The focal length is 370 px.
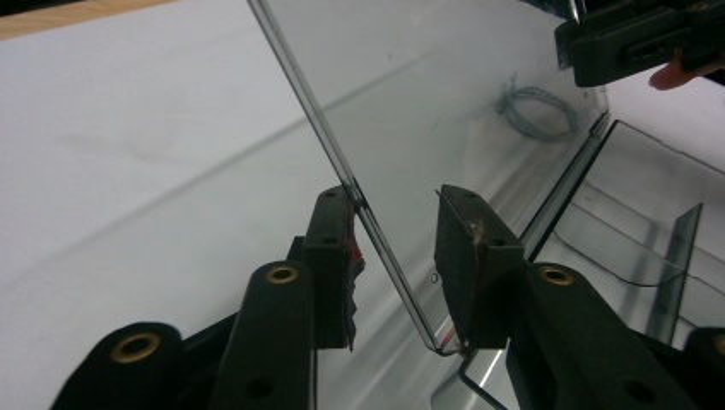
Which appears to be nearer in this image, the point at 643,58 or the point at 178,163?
the point at 643,58

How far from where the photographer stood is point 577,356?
0.176 feet

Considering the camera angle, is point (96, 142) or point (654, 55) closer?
point (654, 55)

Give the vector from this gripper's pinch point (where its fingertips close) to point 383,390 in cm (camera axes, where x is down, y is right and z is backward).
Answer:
(6.3, -0.2, -2.7)

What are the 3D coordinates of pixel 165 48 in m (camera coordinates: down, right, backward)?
(-0.114, -0.143, -0.267)

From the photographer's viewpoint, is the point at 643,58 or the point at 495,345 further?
the point at 643,58

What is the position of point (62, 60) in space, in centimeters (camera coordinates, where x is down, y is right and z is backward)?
(-9.5, -19.7, -24.2)

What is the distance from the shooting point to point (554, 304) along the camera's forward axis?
64mm

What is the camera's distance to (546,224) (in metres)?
0.145

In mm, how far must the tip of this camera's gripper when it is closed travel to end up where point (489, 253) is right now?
41

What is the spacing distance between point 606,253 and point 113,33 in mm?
356

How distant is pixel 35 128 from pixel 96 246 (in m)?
0.095

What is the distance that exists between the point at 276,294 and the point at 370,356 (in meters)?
0.093

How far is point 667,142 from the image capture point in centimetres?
28.1

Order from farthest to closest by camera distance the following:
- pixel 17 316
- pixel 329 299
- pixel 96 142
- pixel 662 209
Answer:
pixel 662 209, pixel 96 142, pixel 17 316, pixel 329 299

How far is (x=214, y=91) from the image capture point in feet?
0.798

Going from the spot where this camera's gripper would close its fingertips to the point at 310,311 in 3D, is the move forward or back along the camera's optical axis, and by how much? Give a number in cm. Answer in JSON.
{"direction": "back", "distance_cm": 5.0}

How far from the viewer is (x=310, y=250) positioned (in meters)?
0.077

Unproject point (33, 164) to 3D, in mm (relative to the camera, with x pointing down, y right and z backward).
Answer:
(-20, -166, -185)

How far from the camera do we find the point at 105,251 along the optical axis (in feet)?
0.527

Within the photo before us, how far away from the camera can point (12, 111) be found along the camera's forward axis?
20.6 cm

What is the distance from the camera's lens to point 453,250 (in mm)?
90

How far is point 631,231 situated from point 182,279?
9.40 inches

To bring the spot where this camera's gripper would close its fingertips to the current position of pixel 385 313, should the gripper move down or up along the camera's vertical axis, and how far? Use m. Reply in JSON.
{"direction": "down", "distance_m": 0.039}

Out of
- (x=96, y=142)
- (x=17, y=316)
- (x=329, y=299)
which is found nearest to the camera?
(x=329, y=299)

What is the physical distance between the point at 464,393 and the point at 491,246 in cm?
5.8

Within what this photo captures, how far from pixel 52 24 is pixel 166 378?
337 millimetres
